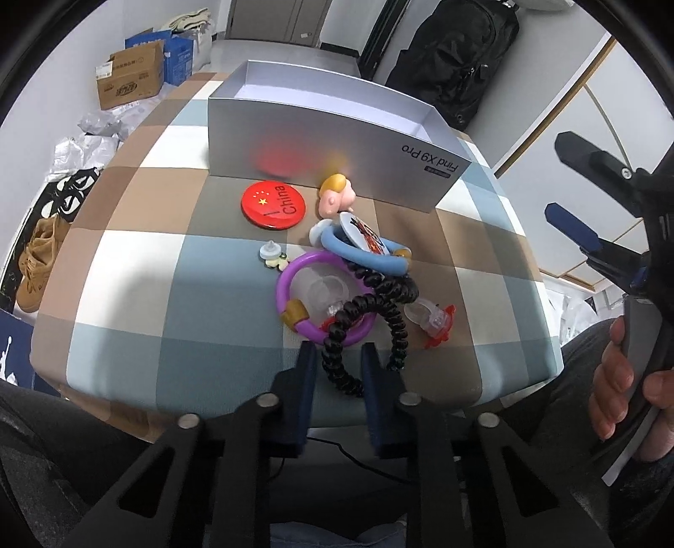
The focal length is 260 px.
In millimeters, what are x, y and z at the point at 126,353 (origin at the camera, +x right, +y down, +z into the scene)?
(-107, 34, 97)

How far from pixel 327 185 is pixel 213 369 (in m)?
0.13

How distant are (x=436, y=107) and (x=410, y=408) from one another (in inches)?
22.68

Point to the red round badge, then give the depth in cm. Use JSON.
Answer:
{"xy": [274, 205], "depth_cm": 15.5}

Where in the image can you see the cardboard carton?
(129, 80)

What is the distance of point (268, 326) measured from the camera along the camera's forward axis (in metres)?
0.13

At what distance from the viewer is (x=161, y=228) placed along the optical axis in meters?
0.13

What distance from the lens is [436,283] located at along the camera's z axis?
0.577ft

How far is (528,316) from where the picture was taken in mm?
195

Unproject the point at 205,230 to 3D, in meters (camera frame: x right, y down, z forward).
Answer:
(-0.079, -0.035, 0.141)

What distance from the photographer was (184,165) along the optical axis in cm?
15.7

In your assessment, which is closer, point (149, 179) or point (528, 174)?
point (149, 179)

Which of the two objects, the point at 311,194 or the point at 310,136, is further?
the point at 311,194

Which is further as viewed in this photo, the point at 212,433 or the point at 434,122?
the point at 434,122

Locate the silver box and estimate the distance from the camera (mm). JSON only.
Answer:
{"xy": [337, 139], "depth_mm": 144}

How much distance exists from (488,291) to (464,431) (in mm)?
157

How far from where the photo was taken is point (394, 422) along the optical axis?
0.07 meters

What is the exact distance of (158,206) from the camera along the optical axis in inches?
5.38

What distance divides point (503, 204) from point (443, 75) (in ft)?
1.09

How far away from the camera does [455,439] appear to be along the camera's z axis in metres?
0.06
